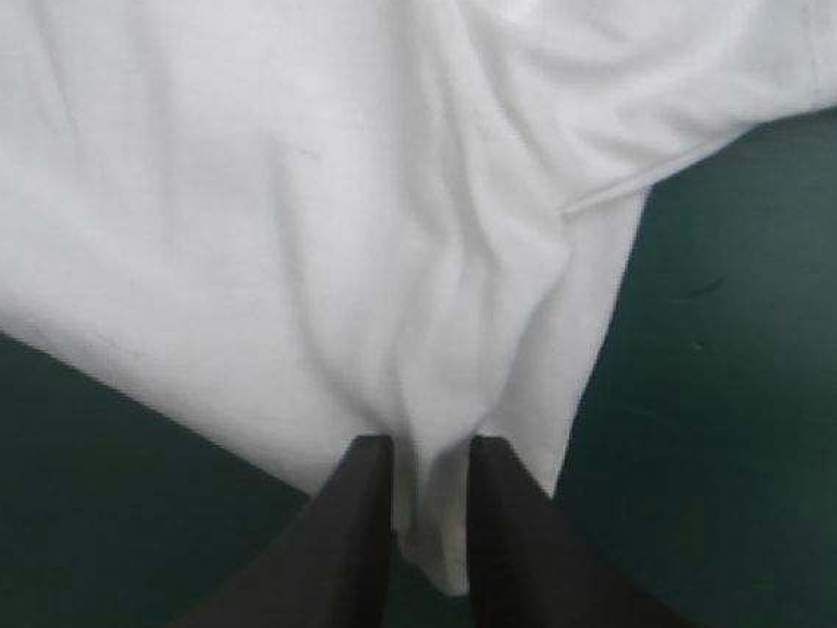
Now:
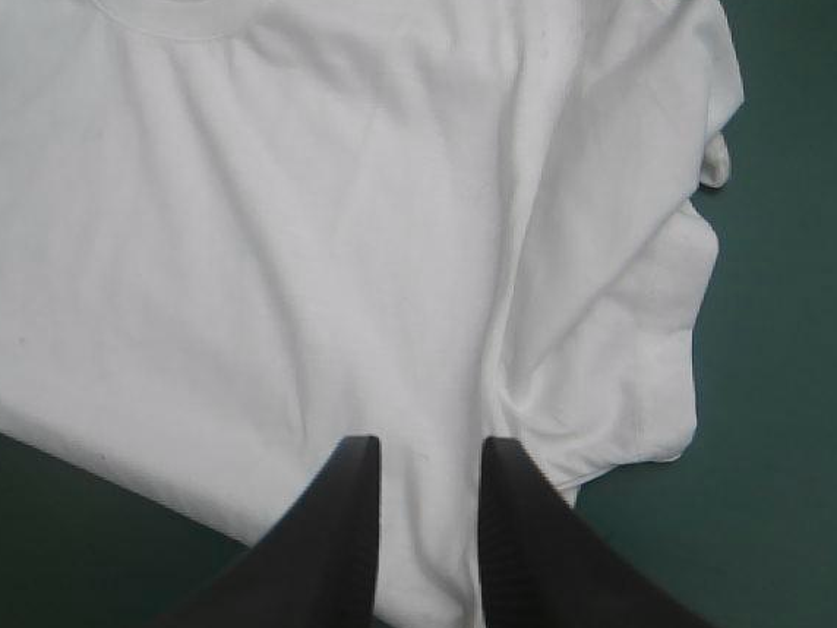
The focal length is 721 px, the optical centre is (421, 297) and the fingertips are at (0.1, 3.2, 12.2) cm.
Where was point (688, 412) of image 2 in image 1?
out of view
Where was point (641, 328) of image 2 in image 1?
out of view
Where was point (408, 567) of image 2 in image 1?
[295, 376]
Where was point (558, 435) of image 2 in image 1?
[608, 61]
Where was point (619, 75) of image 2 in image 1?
out of view
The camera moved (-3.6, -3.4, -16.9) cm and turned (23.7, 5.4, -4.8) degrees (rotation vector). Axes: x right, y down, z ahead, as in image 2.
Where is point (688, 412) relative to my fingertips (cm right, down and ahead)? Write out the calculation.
In image 1: out of view, so can't triangulate
Depth by eye ≈ 29.3 cm
Right of the camera = (x - centre x) · depth / focal length = (688 - 421) · 29.3 / 721 = 10.9 cm
Down from the camera = (y - centre y) · depth / focal length = (412 - 297) · 29.3 / 721 = 4.7 cm
From the fingertips = (right, down, depth) - fingertips = (10.9, 4.7, 29.3) - (0.1, 3.2, 12.2) = (10.8, 1.5, 17.1) cm
Is that point where the fingertips would close? no
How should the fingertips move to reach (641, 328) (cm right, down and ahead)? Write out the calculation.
In image 1: out of view, so can't triangulate
Depth by eye ≈ 30.2 cm
Right of the camera = (x - centre x) · depth / focal length = (641 - 421) · 30.2 / 721 = 9.2 cm
Down from the camera = (y - centre y) · depth / focal length = (328 - 297) · 30.2 / 721 = 1.3 cm
From the fingertips = (right, down, depth) - fingertips = (9.2, 1.3, 30.2) - (0.1, 3.2, 12.2) = (9.1, -1.9, 18.0) cm
Is that point where the fingertips would close? no
